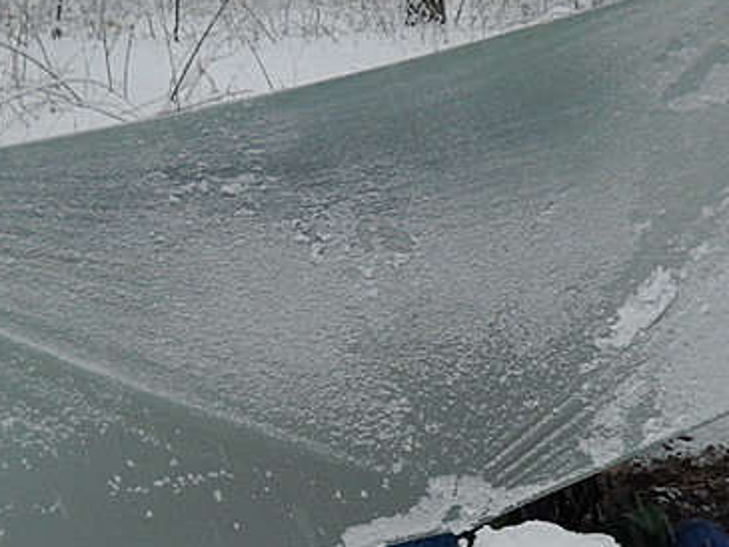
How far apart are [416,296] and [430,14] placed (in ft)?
16.4

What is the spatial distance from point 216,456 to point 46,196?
722 millimetres

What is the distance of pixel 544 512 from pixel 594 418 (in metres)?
0.46

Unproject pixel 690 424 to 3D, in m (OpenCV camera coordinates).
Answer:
(0.67, 0.31, 2.24)

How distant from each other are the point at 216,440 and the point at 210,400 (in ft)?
0.29

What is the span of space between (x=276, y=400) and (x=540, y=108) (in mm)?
988

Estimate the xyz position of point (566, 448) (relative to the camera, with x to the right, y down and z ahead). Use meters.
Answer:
(0.42, 0.37, 2.28)

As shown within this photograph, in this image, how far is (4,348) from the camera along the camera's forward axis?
228cm

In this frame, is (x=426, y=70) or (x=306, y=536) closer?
(x=306, y=536)

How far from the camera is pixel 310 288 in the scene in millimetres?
2467

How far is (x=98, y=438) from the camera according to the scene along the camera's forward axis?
222 centimetres

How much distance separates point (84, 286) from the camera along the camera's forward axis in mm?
2378

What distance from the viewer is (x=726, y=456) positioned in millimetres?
2988

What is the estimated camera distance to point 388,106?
2.72m

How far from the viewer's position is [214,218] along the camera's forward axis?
99.7 inches

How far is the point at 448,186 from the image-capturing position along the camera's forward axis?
103 inches

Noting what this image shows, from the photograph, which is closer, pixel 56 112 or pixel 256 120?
pixel 256 120

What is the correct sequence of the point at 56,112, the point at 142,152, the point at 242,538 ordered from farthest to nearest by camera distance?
the point at 56,112, the point at 142,152, the point at 242,538

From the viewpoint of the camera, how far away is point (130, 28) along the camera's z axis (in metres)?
5.80

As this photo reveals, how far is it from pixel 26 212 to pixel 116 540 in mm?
775

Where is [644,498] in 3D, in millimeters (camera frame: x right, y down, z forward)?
(737, 592, 2861)

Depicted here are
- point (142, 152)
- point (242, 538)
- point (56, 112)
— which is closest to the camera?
point (242, 538)

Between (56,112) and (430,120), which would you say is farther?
(56,112)
